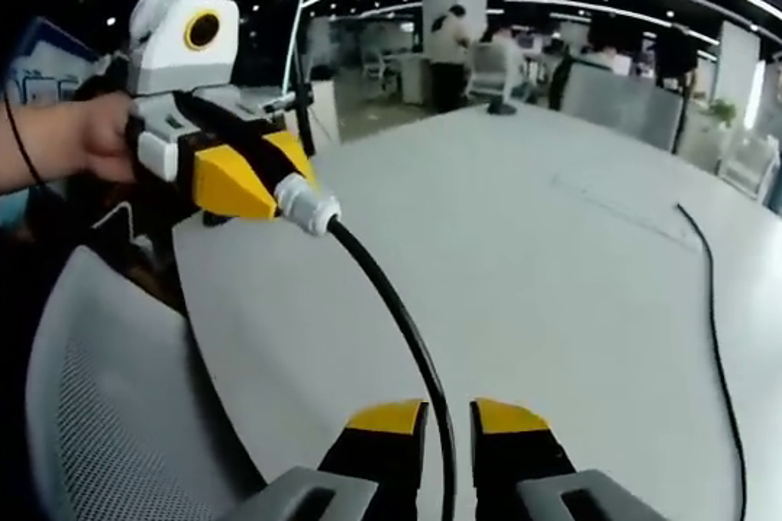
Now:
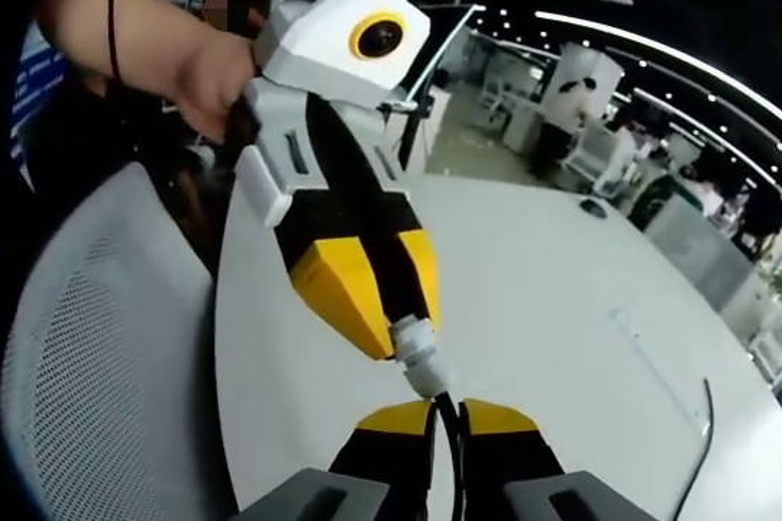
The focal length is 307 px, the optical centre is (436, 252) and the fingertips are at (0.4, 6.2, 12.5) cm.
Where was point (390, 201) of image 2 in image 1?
[251, 124]
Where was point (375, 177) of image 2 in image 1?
[236, 115]
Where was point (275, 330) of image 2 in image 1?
[249, 323]
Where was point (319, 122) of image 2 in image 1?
[186, 104]
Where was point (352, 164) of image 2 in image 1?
[216, 114]
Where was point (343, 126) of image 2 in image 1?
[205, 101]
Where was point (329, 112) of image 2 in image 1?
[192, 97]
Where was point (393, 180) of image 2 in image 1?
[254, 115]
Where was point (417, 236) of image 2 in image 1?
[281, 136]
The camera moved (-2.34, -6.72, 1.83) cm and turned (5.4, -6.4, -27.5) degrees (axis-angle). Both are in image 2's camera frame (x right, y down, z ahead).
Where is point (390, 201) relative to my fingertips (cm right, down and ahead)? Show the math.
Match in image 1: (251, 124)
Lens distortion: too large to triangulate
Depth by eye: about 13.1 cm
Right of the camera = (x - centre x) * depth / focal length = (390 - 436) * 13.1 / 307 = -2.0 cm
Down from the camera = (y - centre y) * depth / focal length = (201 - 252) * 13.1 / 307 = -2.2 cm
Offset = (right, down, depth) - fingertips = (-2.0, -2.2, 13.1) - (0.4, 6.2, 12.5) = (-2.4, -8.4, 0.6) cm
Would the fingertips close on that exact spot? no
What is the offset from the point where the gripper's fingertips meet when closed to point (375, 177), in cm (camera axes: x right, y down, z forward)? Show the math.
Match in image 1: (236, 115)
Lens distortion: too large to triangulate
Depth by eye: about 13.2 cm
Right of the camera = (x - centre x) * depth / focal length = (375 - 436) * 13.2 / 307 = -2.6 cm
Down from the camera = (y - centre y) * depth / focal length = (177 - 252) * 13.2 / 307 = -3.2 cm
Offset = (right, down, depth) - fingertips = (-2.6, -3.2, 13.2) - (0.4, 6.2, 12.5) = (-3.0, -9.4, 0.7) cm
Would the fingertips close on that exact spot? no
